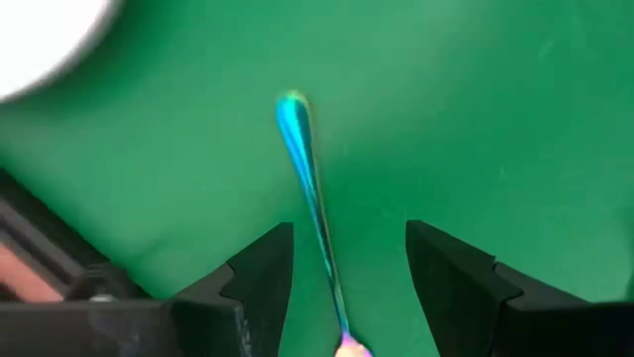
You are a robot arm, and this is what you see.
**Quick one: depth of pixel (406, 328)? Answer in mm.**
roughly 182 millimeters

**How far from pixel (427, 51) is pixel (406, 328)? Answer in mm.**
roughly 155 millimeters

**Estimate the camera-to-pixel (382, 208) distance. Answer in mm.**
roughly 179 millimeters

